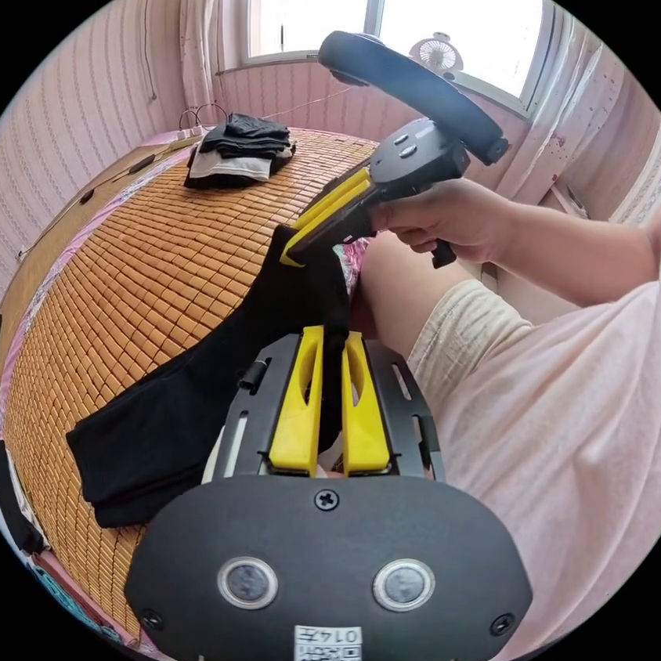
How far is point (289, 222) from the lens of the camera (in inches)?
18.45

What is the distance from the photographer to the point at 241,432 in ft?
0.220

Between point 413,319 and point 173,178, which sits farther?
point 173,178

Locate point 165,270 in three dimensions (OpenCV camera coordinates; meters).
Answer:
(-0.364, -0.130, 0.396)

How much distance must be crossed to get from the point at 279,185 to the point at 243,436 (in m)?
0.667

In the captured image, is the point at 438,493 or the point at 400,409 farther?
the point at 400,409

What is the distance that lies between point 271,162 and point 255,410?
717 millimetres

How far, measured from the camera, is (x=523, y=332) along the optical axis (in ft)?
0.621

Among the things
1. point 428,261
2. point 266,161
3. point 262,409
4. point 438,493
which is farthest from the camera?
point 266,161

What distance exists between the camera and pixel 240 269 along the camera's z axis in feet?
1.327

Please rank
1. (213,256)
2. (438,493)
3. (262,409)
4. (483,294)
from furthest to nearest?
(213,256) → (483,294) → (262,409) → (438,493)

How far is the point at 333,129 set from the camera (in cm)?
114.2

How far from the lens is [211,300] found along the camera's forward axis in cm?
37.0

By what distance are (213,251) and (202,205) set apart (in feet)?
0.766

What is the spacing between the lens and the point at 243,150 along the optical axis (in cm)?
48.6

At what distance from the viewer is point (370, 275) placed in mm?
421

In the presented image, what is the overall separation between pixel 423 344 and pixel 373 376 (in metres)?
0.201

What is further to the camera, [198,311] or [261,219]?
[261,219]

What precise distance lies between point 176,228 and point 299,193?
0.345m

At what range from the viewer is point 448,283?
28.0cm

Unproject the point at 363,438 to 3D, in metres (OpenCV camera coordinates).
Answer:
(0.011, 0.036, 0.067)

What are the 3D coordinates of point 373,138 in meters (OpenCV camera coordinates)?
(0.278, -1.278, 1.114)

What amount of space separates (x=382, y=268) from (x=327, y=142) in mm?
759
